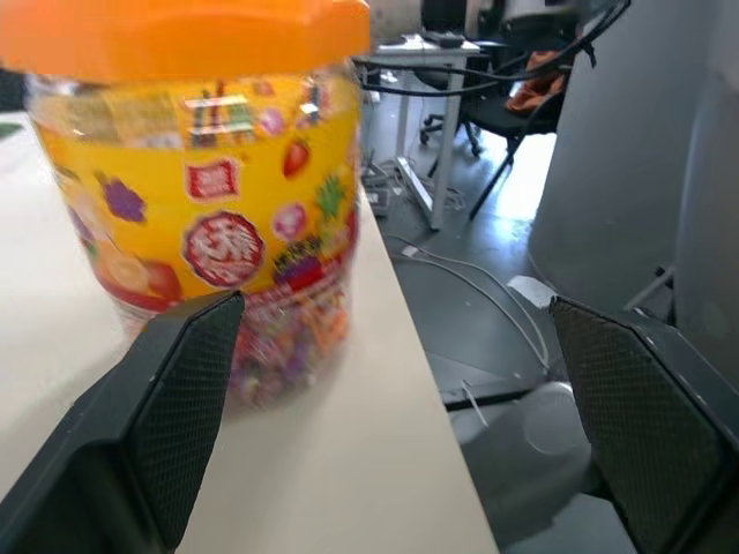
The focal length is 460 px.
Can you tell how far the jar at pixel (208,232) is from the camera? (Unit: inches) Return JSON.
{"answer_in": 6.2}

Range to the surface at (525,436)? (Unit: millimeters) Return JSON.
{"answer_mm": 425}

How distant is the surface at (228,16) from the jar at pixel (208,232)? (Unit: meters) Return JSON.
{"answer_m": 0.067}

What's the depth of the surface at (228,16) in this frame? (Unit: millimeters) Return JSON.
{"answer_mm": 132}

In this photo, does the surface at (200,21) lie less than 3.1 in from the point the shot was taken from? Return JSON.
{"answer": false}

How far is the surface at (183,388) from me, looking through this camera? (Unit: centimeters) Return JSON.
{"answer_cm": 7.0}

